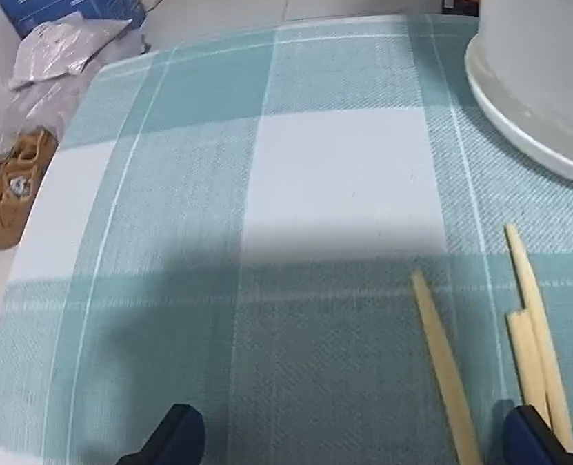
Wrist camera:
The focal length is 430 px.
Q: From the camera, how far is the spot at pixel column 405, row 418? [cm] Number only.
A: 10.8
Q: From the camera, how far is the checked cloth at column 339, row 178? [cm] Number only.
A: 15.8
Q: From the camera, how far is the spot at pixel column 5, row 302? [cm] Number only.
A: 16.2
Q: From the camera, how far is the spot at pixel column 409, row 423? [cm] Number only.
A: 10.7
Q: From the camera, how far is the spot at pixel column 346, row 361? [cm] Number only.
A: 12.1
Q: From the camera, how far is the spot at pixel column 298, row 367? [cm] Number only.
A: 12.3
